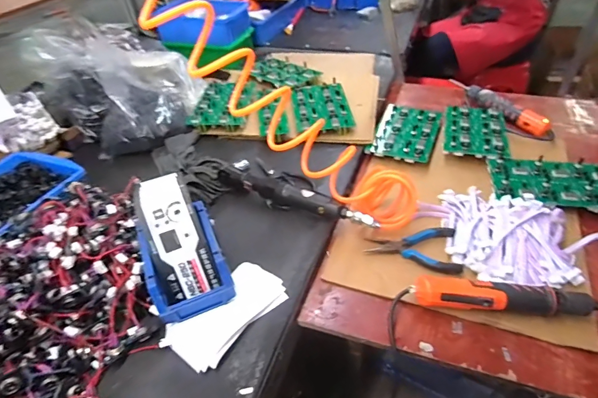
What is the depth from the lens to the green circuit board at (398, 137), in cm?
81.1
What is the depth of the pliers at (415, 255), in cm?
59.2
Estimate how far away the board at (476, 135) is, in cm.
81.7
